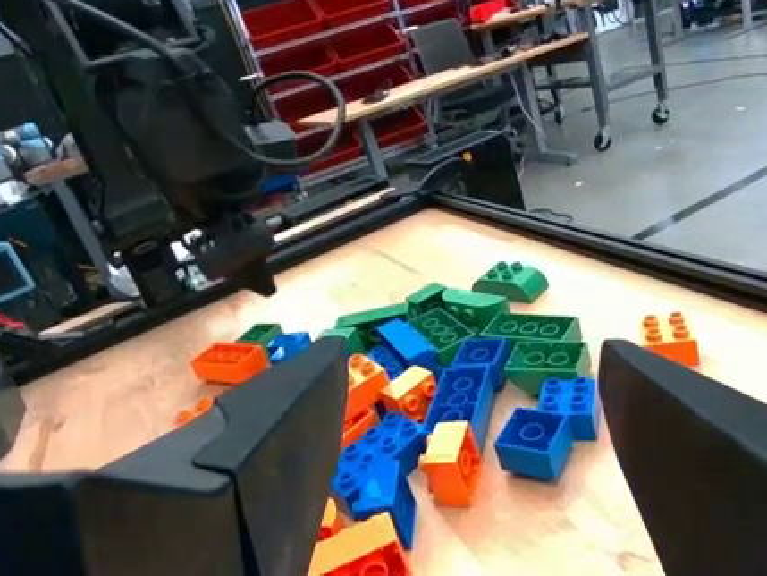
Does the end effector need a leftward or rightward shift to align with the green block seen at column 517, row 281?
My answer: right.

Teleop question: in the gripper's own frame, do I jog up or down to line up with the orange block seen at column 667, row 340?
Go down.

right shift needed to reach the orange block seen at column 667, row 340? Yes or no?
Yes

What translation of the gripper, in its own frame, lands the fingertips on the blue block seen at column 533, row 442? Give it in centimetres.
Shift 4.6 cm right, 14.5 cm down and 16.1 cm forward.

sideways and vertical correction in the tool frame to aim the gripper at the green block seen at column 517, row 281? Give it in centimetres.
Shift 6.6 cm right and 13.7 cm down.

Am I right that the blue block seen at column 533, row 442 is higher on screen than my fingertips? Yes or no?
No.

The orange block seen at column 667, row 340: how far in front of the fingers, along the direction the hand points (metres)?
0.225 m.

